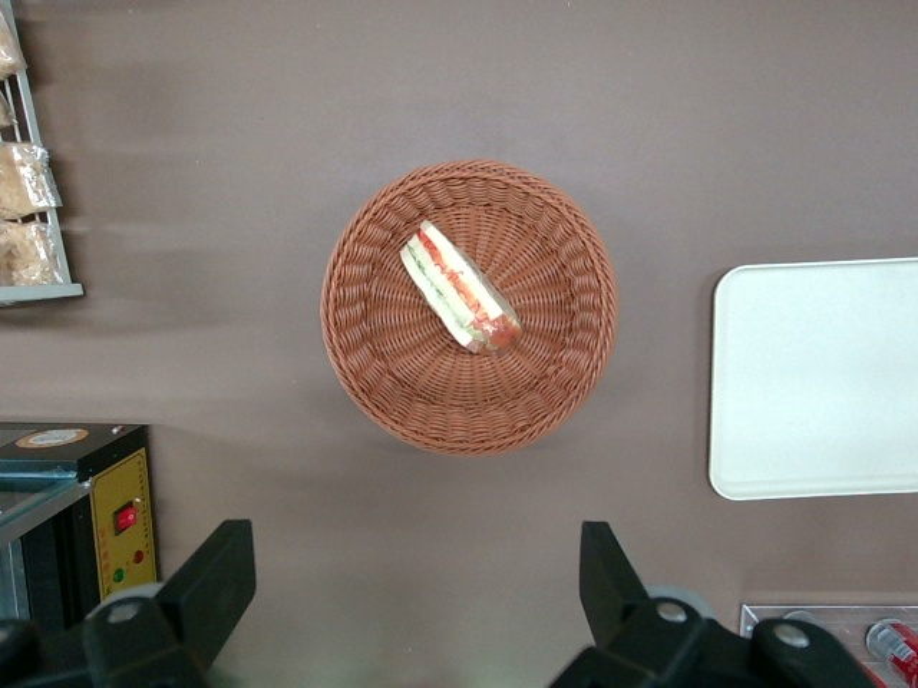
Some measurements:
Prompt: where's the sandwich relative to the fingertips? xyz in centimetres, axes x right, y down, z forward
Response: (0.9, -11.0, 33.4)

